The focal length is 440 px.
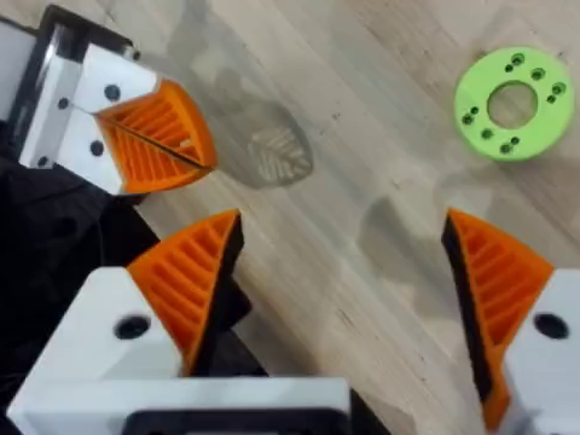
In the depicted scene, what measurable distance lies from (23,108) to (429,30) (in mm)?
310

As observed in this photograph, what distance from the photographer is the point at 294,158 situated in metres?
0.43

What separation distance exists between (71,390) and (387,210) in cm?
32.3

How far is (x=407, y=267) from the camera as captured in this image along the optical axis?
1.307 ft

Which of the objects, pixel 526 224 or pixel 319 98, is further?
pixel 319 98

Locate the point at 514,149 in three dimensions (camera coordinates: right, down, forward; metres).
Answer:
(0.177, -0.054, 0.334)

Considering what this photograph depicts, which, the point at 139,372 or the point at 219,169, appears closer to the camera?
the point at 139,372

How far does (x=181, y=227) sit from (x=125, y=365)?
381 mm

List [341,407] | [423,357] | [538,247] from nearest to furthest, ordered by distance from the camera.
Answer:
[341,407]
[538,247]
[423,357]

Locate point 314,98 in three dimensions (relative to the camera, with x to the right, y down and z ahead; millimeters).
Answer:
(24, -113, 416)

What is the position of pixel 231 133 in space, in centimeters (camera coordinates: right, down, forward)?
(-5.9, -8.6, 45.6)

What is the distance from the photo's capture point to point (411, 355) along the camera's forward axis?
0.41 m

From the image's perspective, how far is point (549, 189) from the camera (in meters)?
0.34

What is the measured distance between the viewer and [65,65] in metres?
0.28

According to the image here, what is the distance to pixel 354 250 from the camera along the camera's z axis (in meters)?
0.42

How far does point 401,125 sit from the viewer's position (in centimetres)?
38.7

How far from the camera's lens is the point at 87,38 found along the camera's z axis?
0.29 meters

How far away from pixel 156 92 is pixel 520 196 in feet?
0.95

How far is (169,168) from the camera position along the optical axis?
11.46 inches

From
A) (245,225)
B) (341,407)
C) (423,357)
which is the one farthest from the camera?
(245,225)

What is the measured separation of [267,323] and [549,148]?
12.26 inches

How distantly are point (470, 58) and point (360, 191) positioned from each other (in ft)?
0.48
